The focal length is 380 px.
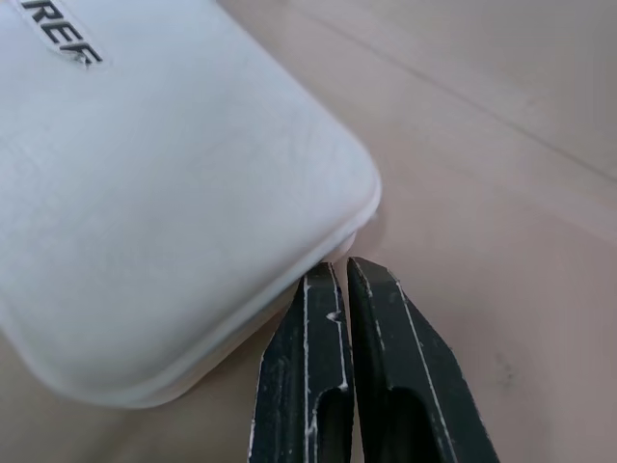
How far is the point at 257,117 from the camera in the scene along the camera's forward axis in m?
0.095

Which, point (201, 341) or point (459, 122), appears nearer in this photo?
point (201, 341)

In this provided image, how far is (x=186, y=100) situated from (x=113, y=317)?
2.18 inches

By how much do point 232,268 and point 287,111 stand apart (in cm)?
4.5

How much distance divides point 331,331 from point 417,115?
0.356 ft

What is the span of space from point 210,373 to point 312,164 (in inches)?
2.09

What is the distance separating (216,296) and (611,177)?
162 millimetres

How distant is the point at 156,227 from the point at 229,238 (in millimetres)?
15

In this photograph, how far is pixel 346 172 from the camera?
0.314ft

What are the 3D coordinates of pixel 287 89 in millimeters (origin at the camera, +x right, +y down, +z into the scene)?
(-4, -39, 104)

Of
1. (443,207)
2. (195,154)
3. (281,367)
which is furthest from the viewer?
(443,207)

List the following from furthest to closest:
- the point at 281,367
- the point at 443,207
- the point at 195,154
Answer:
the point at 443,207 > the point at 195,154 > the point at 281,367

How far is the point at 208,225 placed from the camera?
0.081 m

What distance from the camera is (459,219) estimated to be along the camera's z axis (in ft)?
0.402

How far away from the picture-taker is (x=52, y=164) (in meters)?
0.084

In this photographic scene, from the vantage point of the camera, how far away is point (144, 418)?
77mm

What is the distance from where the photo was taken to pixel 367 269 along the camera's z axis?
0.077 metres

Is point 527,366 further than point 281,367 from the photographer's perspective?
Yes

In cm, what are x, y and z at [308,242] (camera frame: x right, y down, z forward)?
(0.1, 0.3, 8.3)

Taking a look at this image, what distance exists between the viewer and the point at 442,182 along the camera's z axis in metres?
0.129

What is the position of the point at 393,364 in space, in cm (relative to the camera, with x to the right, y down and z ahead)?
(1.4, 2.1, 6.0)

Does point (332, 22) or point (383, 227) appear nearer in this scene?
point (383, 227)

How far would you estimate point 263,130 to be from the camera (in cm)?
9.4
